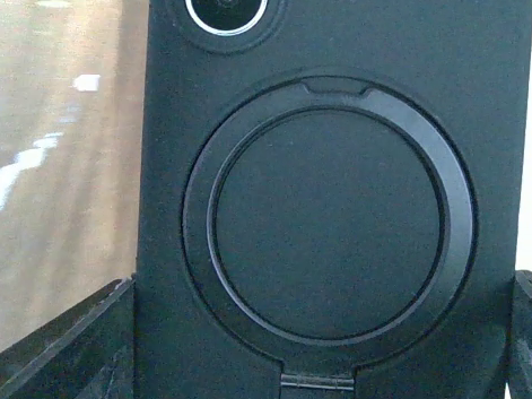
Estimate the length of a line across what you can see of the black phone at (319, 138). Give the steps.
Physical span ~ 7.1 cm
Endpoints: (143, 130), (522, 148)
Span in the image = sqrt((522 - 143)**2 + (148 - 130)**2) = 379 px
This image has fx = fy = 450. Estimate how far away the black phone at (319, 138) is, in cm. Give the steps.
Depth = focal length * physical span / span in the image = 450 * 7.1 / 379 = 8.4 cm
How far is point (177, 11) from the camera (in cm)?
8.0
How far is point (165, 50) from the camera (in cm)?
8.1
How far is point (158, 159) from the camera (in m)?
0.081
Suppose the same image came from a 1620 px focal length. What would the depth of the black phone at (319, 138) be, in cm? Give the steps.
Depth = focal length * physical span / span in the image = 1620 * 7.1 / 379 = 30.3 cm
